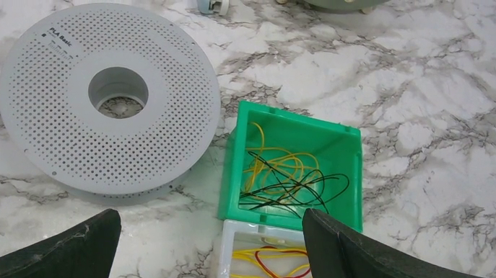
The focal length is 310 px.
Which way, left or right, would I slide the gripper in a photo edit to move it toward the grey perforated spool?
Left
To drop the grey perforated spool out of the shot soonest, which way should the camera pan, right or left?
Right
